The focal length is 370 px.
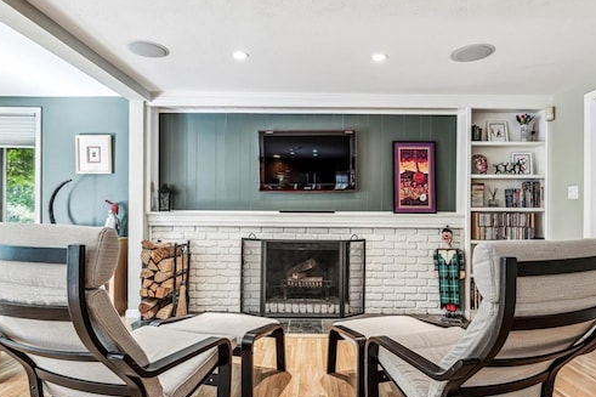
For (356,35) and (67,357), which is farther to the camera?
(356,35)

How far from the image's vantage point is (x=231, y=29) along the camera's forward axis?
2.46m

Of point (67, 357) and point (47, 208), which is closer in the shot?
point (67, 357)

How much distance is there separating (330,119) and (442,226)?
1638mm

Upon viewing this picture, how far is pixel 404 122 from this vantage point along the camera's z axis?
3973mm

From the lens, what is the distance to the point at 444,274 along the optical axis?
11.9ft

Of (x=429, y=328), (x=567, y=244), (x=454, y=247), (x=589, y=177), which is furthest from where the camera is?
(x=454, y=247)

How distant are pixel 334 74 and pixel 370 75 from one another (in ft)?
1.05

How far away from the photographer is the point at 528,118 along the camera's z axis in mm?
3878

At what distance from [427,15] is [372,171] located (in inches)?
75.9

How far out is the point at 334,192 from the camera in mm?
3937

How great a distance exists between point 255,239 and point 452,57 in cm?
243

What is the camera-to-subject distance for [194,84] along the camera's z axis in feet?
11.8

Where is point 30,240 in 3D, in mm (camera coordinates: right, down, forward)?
(-886, 144, 1258)

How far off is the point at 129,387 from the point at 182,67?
2.59 meters

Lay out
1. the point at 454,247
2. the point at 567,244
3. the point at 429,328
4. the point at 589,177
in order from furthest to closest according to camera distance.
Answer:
the point at 454,247 > the point at 589,177 > the point at 429,328 > the point at 567,244

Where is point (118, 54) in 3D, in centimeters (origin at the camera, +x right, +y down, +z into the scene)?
(-136, -109, 292)

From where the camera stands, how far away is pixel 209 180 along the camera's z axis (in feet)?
13.2

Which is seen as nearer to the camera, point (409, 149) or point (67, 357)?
point (67, 357)

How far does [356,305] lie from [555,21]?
112 inches

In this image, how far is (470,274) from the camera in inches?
145

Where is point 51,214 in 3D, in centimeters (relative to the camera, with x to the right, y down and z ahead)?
(-249, 17, 384)

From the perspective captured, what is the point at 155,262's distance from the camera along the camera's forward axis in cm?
352
